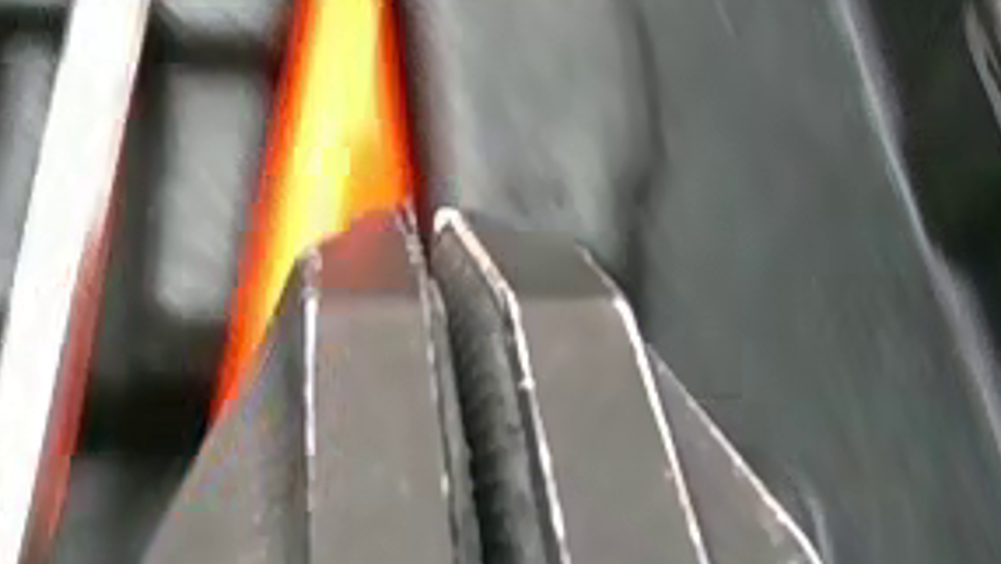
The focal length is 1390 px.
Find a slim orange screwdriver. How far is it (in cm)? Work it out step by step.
Location: (334, 78)
Edge pixels: (274, 111), (412, 139)
Apparent size = √((412 − 274)² + (139 − 111)²) = 141 px
True size ≈ 1.2 cm
Depth = focal length × true size / apparent size = 1390 × 1.2 / 141 = 11.8 cm
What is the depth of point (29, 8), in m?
0.12
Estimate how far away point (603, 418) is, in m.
0.07
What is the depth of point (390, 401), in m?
0.07
